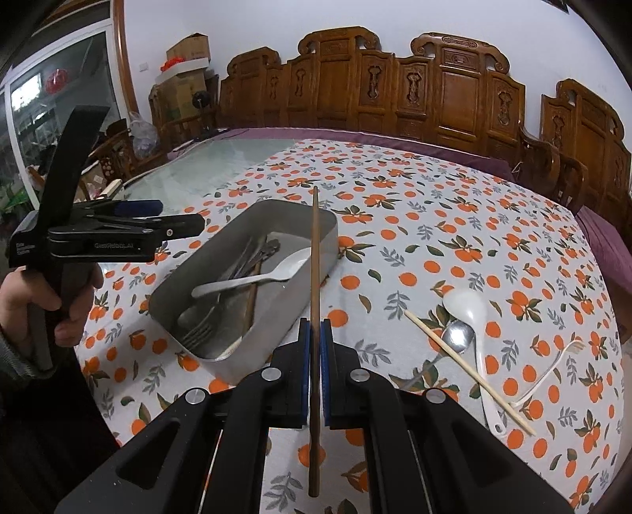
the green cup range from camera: not in the image
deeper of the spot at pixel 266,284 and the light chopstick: the spot at pixel 266,284
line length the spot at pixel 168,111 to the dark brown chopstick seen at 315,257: 215 cm
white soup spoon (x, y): 470,312
